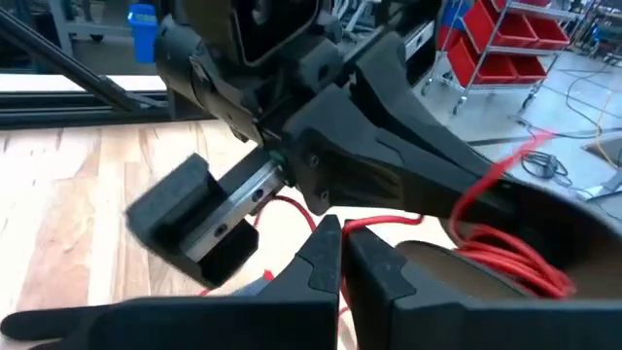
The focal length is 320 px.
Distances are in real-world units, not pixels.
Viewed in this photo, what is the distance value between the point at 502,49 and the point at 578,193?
1.33m

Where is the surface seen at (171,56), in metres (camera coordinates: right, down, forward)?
(-0.082, -0.069, 0.181)

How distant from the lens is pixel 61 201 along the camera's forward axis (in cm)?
31.7

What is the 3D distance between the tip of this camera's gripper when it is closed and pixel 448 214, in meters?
0.04

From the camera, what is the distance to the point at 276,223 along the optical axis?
1.133 ft

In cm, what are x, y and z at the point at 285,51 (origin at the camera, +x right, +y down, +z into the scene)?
(-1.1, -5.3, 13.1)

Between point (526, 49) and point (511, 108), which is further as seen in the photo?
point (511, 108)

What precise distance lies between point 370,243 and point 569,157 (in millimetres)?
3154

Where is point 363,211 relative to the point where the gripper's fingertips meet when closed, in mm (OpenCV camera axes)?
(52, 24, 275)

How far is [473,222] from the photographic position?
0.366 feet

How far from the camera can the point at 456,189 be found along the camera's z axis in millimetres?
106

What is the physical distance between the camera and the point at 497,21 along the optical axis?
243.4 cm

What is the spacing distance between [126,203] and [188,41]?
226mm

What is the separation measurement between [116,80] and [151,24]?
1298 millimetres

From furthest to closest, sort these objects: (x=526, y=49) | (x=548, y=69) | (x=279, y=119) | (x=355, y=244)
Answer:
(x=548, y=69) > (x=526, y=49) > (x=279, y=119) > (x=355, y=244)

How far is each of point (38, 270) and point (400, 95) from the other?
12.26 inches

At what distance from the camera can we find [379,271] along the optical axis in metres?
0.07

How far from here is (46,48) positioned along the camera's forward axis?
0.36m

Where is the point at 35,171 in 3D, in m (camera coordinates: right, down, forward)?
(-0.307, -0.005, 0.344)

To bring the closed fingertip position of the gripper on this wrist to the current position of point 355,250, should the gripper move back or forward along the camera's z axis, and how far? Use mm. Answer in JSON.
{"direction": "back", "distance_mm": 26}

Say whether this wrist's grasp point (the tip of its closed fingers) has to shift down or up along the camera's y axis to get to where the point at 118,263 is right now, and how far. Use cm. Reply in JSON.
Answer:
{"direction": "down", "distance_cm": 5.8}

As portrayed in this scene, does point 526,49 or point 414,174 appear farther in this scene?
point 526,49

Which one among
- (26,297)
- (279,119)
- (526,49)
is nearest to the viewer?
(279,119)

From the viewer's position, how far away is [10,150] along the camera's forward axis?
0.36 meters

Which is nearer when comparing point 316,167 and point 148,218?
point 148,218

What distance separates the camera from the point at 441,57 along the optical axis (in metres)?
3.17

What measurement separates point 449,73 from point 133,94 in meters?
3.25
